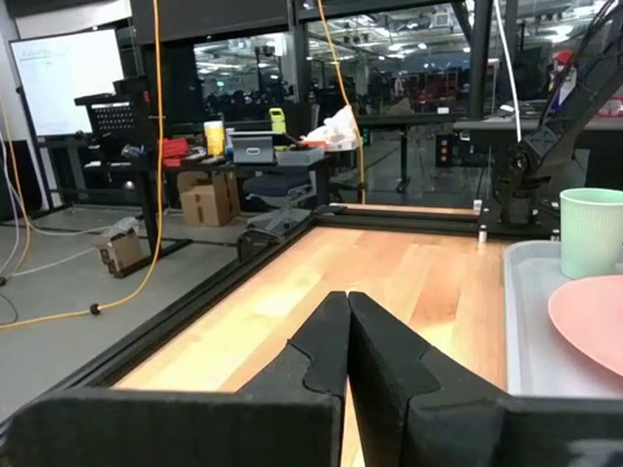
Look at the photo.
please estimate depth for the spot at (613, 310) Answer: 1.5 feet
please estimate depth for the spot at (205, 165) Answer: 7.4 feet
please estimate depth for the spot at (133, 112) Answer: 7.6 feet
please estimate depth for the spot at (278, 314) Answer: 1.7 feet
